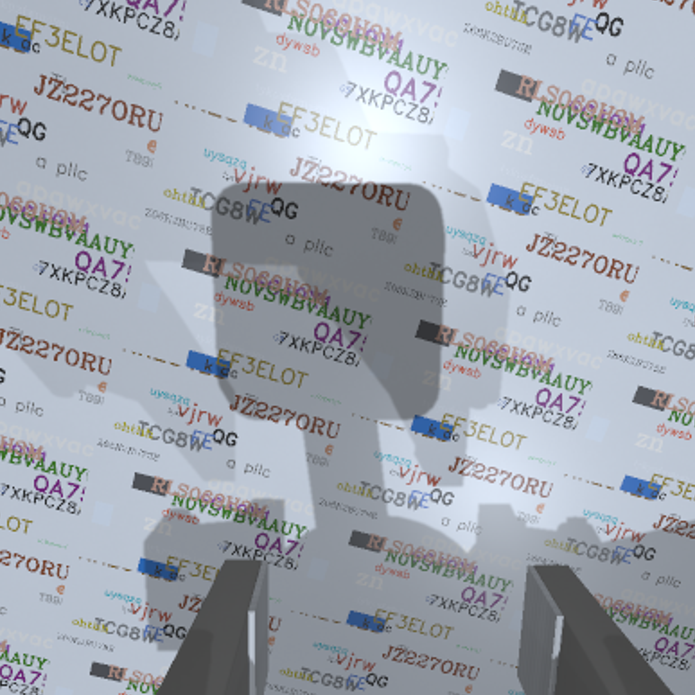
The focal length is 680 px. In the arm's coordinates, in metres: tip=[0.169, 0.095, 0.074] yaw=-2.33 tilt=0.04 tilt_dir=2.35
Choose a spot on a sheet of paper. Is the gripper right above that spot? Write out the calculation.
Sheet of paper: at (408, 365)
Where the gripper would land: (383, 513)
Offset right in the image: about 0.004 m
Offset up in the image: about 0.035 m
Image right, in the arm's axes = (cos(yaw), sin(yaw)) = (cos(-2.33), sin(-2.33)) = (-0.688, -0.725)
Image up, in the arm's axes = (-sin(yaw), cos(yaw)) = (0.725, -0.688)
Move = offset right * image right + offset up * image up = 0.004 * (-0.688, -0.725) + 0.035 * (0.725, -0.688) = (0.023, -0.027) m
Target = tip + move = (0.169, 0.095) + (0.023, -0.027) = (0.192, 0.068) m
Length of the move = sqrt(0.023^2 + (-0.027)^2) = 0.035 m
Lined up (within 0.02 m)? 0.035 >= 0.02, so no
